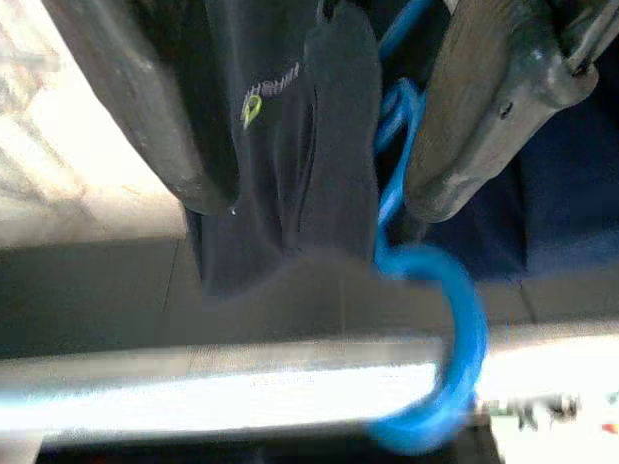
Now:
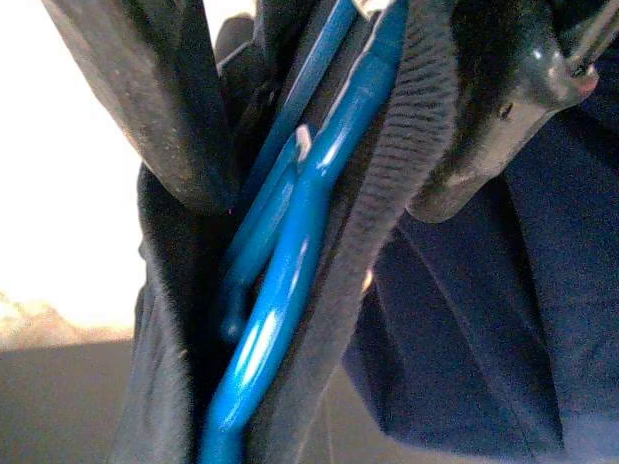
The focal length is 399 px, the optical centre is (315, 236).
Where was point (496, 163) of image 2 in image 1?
on the gripper
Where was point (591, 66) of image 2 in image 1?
on the gripper
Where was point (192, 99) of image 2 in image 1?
on the gripper
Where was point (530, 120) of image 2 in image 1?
on the gripper
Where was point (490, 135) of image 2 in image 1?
on the gripper
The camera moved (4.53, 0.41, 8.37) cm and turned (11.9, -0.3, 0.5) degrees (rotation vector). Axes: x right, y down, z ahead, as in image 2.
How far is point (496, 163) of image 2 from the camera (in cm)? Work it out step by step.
In image 1: it moves with the camera, so can't triangulate
Estimated depth ≈ 6.7 cm
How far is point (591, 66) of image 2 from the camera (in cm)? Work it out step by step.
In image 1: it moves with the camera, so can't triangulate
Estimated depth ≈ 5.5 cm
